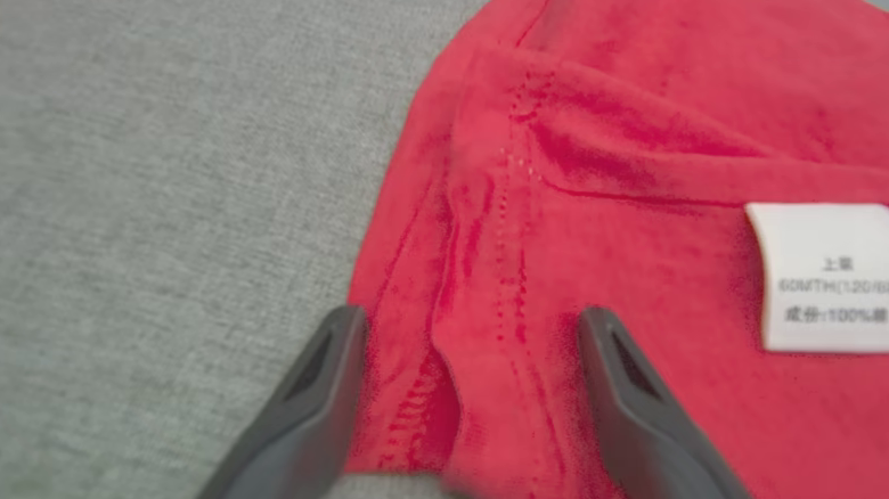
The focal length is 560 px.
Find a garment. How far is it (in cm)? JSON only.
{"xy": [675, 84], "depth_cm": 14.3}
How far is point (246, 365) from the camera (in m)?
0.090
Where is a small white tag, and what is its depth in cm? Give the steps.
Pixel: (837, 250)
Opposite edges: (829, 204), (829, 351)
Apparent span = 351 - 204 = 147 px
Actual span: about 2.9 cm
Depth = focal length * actual span / apparent span = 560 * 2.9 / 147 = 11.0 cm
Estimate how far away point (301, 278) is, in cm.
10.1
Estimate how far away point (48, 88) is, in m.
0.119
